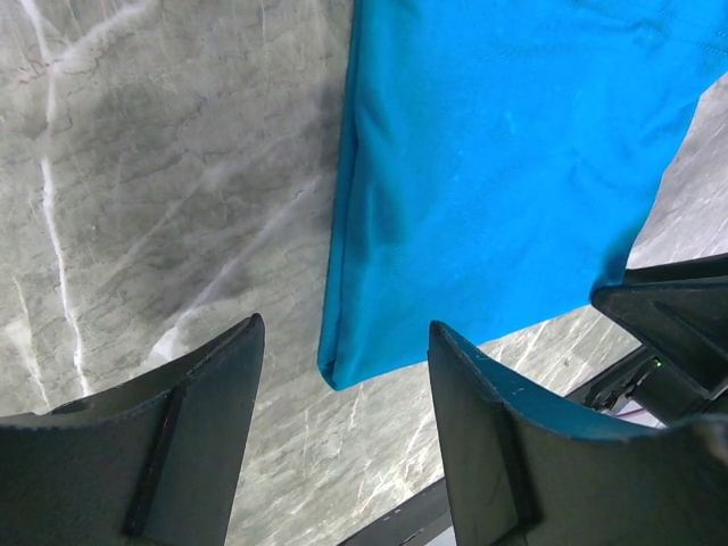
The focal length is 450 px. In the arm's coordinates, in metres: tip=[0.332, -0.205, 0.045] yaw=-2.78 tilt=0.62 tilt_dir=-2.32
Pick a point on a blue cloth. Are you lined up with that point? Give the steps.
Blue cloth: at (514, 131)
Going straight down, the gripper lands at: (299, 277)
Error right in the picture ≈ 0.094 m
Error up in the picture ≈ 0.046 m
Picture right, in the arm's axes = (cos(yaw), sin(yaw)) = (cos(-2.78), sin(-2.78)) = (-0.935, -0.354)
Picture up, in the arm's axes = (-sin(yaw), cos(yaw)) = (0.354, -0.935)
Move = error right * picture right + error up * picture up = 0.094 * (-0.935, -0.354) + 0.046 * (0.354, -0.935) = (-0.072, -0.076) m
Target = tip + move = (0.332, -0.205) + (-0.072, -0.076) = (0.260, -0.281) m
Distance to move = sqrt((-0.072)^2 + (-0.076)^2) = 0.105 m
Lined up (within 0.02 m)? 0.105 >= 0.02, so no
